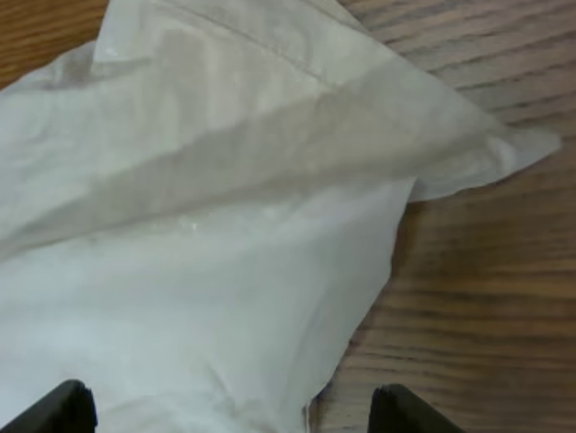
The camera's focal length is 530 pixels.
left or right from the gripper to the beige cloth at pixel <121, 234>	left
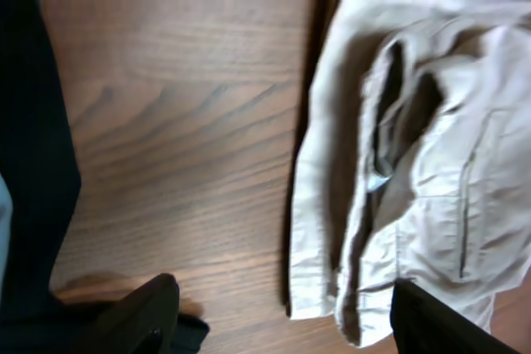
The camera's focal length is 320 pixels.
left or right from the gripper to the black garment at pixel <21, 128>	left
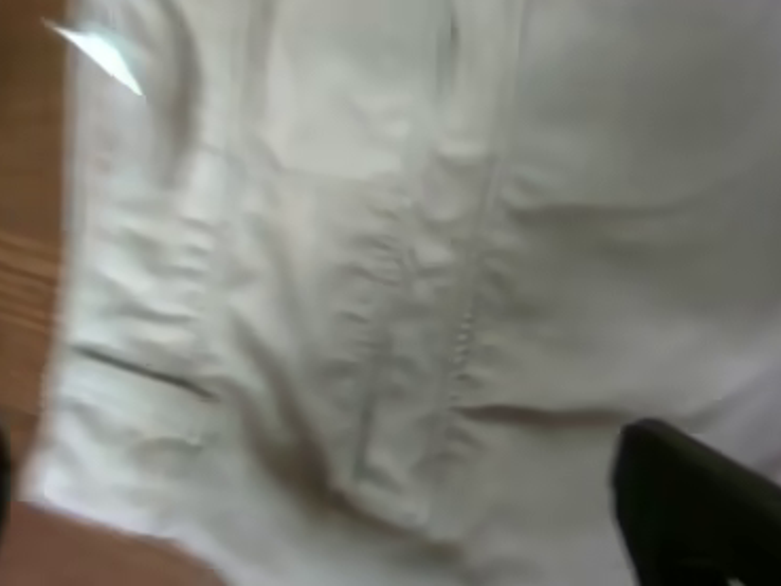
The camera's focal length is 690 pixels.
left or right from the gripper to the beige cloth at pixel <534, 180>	right
